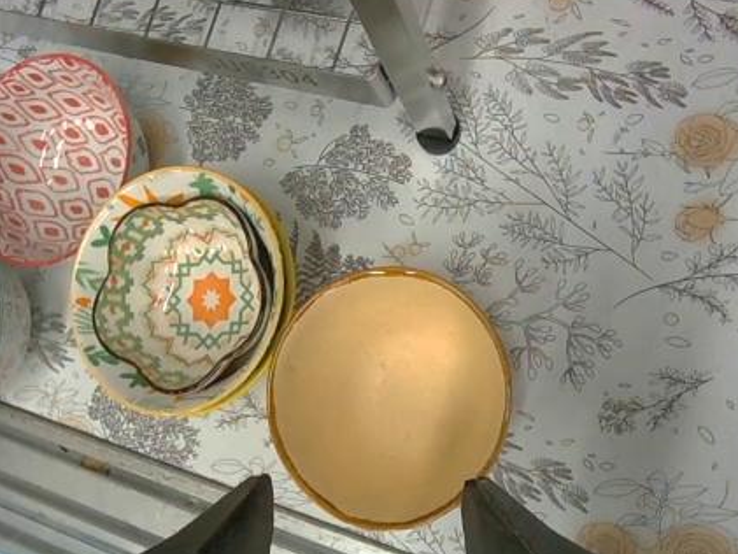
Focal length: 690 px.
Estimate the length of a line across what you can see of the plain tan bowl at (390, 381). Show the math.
True span ≈ 11.2 cm
Opposite edges: (300, 486), (477, 308)
Span in pixels = √((477 − 300)² + (486 − 308)²) = 251 px
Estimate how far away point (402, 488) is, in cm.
32.3
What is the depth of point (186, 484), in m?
0.401
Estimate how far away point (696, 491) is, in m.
0.321
